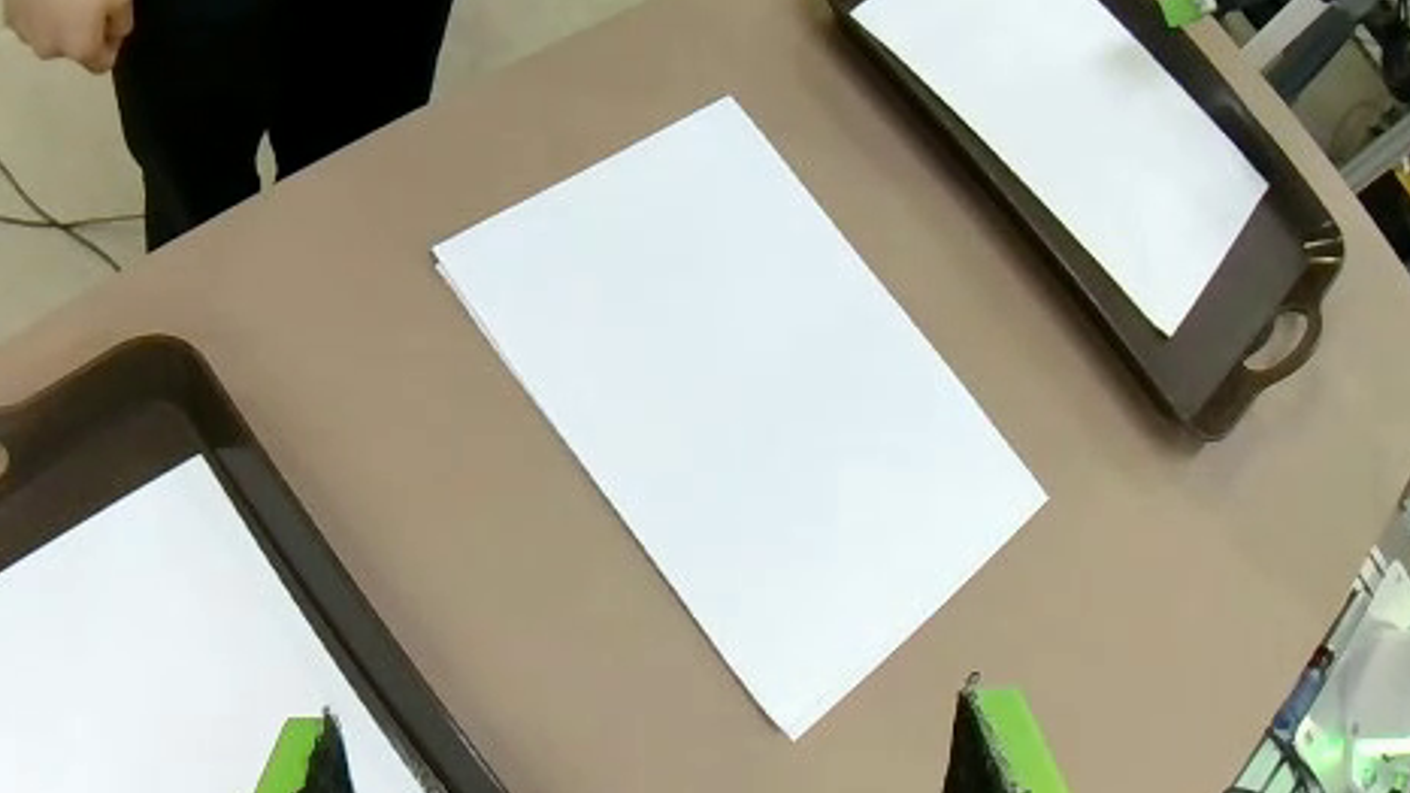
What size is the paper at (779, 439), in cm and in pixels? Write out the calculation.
Physical span ≈ 30.0 cm
Edges: (576, 175), (919, 621)
Span in the image = √((919 - 576)² + (621 - 175)²) = 563 px
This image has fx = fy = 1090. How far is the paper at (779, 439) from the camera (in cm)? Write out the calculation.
Distance from the camera = focal length × physical span / span in the image = 1090 × 30.0 / 563 = 58.1 cm
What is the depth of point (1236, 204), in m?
0.701
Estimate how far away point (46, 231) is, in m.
1.433
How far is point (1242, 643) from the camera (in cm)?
58.2
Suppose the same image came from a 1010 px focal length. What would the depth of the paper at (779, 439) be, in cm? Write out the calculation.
Distance from the camera = focal length × physical span / span in the image = 1010 × 30.0 / 563 = 53.8 cm
